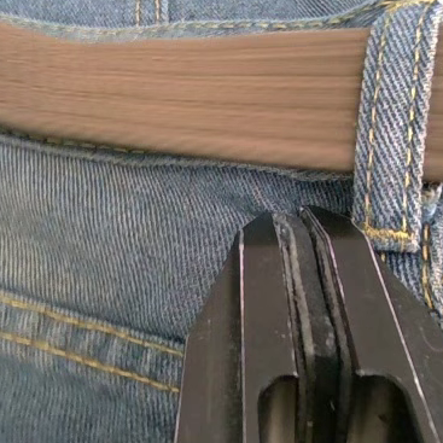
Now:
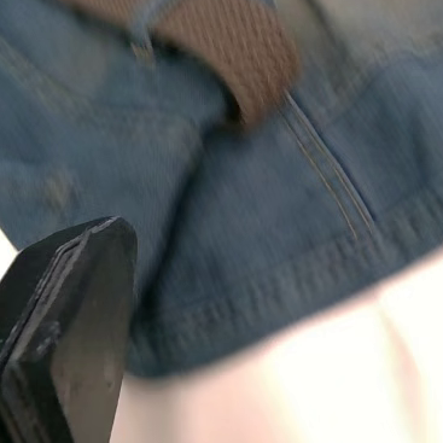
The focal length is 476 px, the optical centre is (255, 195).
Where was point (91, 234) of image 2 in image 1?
on the gripper
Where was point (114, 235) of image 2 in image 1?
on the gripper
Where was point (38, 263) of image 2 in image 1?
on the gripper
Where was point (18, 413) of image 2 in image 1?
on the gripper
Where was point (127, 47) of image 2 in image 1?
out of view
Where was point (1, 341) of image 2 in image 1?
on the gripper
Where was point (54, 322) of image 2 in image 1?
on the gripper
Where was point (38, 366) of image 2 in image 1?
on the gripper
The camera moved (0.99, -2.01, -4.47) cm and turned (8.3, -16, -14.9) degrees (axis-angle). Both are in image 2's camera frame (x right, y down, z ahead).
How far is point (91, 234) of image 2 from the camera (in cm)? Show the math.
Match in image 1: it moves with the camera, so can't triangulate
Estimated depth ~ 7.8 cm
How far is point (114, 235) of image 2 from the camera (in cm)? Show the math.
Match in image 1: it moves with the camera, so can't triangulate
Estimated depth ~ 8.3 cm
